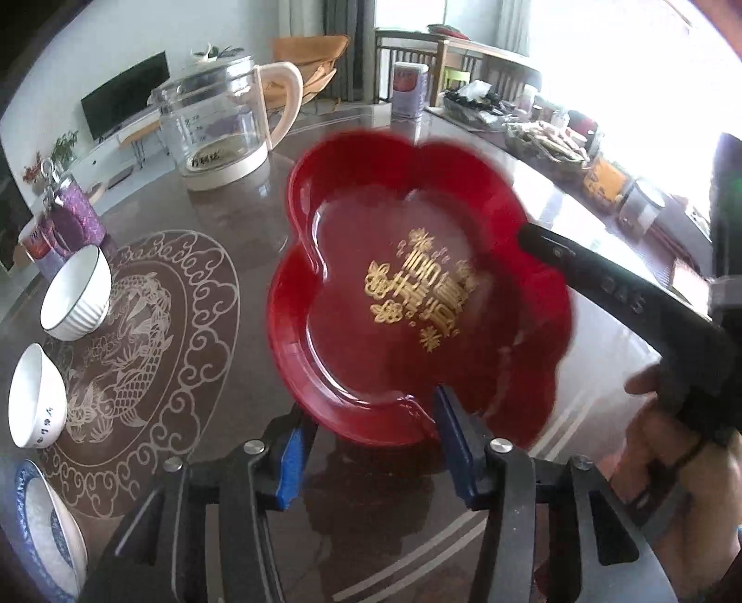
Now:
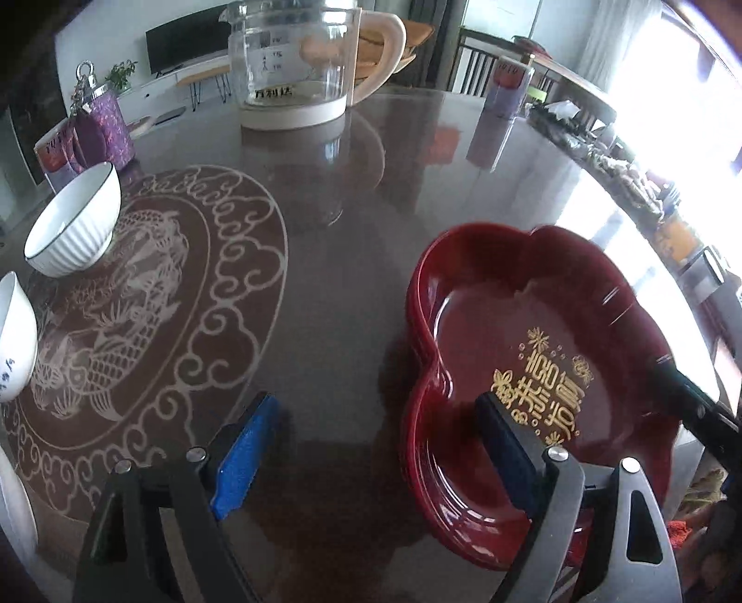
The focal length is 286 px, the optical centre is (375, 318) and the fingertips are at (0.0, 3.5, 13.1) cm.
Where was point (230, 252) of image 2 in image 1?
[200, 293]
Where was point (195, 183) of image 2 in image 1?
[163, 247]
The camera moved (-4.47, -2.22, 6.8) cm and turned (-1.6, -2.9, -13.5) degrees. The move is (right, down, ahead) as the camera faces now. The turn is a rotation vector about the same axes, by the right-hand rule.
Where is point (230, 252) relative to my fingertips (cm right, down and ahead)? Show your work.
Same point in image 1: (200, 293)
Lens distortion: too large to triangulate
Estimated depth ≈ 17.0 cm
Right of the camera ≈ -9.7 cm
Down from the camera ≈ -4.4 cm
Offset = (right, down, depth) − fingertips = (-9.7, -4.4, 17.0) − (0.0, 3.5, 13.1) = (-9.7, -7.9, 3.9) cm
If I closed now, would that point be between the fingertips? no
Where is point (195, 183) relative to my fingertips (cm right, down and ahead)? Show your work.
Same point in image 1: (163, 247)
Lens distortion: too large to triangulate
Estimated depth ≈ 20.7 cm
Right of the camera ≈ -16.9 cm
Down from the camera ≈ -12.6 cm
Offset = (right, down, depth) − fingertips = (-16.9, -12.6, 20.7) − (0.0, 3.5, 13.1) = (-16.9, -16.1, 7.6) cm
If I closed now, would that point be between the fingertips? no
